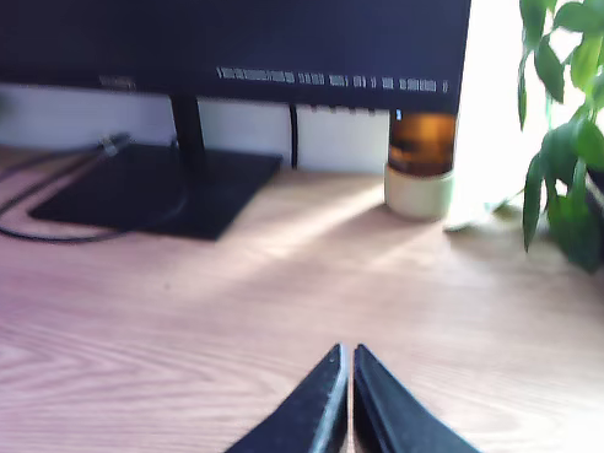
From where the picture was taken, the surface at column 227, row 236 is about 47 cm away.
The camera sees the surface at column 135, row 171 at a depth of 58 cm.
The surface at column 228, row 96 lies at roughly 45 cm from the camera.
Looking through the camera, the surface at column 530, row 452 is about 26 cm away.
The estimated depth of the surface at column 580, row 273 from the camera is 40 cm.
